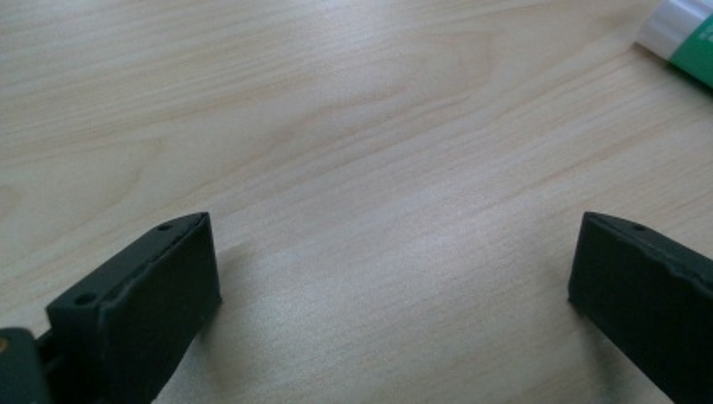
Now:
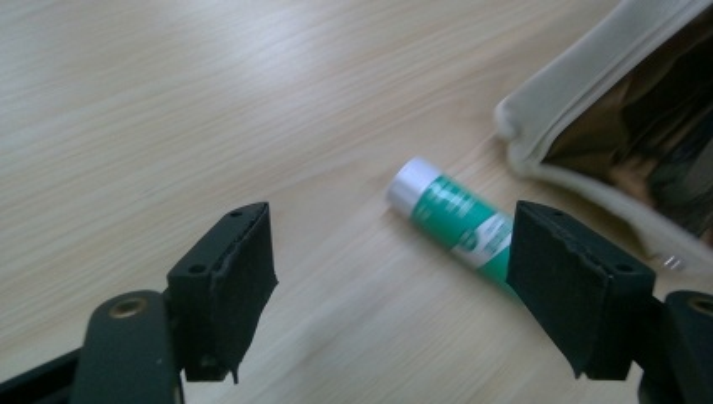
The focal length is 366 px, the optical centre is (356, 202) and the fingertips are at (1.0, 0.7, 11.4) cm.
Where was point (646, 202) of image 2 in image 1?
out of view
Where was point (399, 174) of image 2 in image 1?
[667, 3]
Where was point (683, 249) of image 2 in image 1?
out of view
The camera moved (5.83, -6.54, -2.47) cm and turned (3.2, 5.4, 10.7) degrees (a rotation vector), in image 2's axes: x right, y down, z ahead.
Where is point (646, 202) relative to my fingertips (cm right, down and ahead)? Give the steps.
In image 1: out of view, so can't triangulate
Estimated depth ≈ 14.0 cm
Right of the camera = (x - centre x) * depth / focal length = (646 - 356) * 14.0 / 366 = 11.1 cm
Down from the camera = (y - centre y) * depth / focal length = (202 - 202) * 14.0 / 366 = 0.0 cm
Offset = (right, down, depth) - fingertips = (11.1, 0.0, 14.0) - (1.0, 0.7, 11.4) = (10.1, -0.7, 2.6) cm
Between the fingers? no
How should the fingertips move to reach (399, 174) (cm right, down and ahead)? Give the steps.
In image 1: (667, 3)
Lens distortion: small
Corrected for the turn = (667, 3) rotated by (-3.2, -5.4, -10.7) degrees = (569, -5)
Disparity in y = -5 - 174 = -179 px
Pixels from centre = -5 - 202 = -207 px
Depth = (focal length * move down - pixels from centre * move ahead) / disparity = (366 * (-6.54) - (-207) * (-2.47)) / (-179) = (-2393.64 - 511.29) / (-179) = -2904.93 / (-179) = 16.2 cm
Right of the camera = (x - centre x) * depth / focal length = (399 - 356) * 16.2 / 366 = 1.9 cm
Down from the camera = (y - centre y) * depth / focal length = (174 - 202) * 16.2 / 366 = -1.2 cm
Offset = (right, down, depth) - fingertips = (1.9, -1.2, 16.2) - (1.0, 0.7, 11.4) = (0.9, -1.9, 4.8) cm
Between the fingers? no
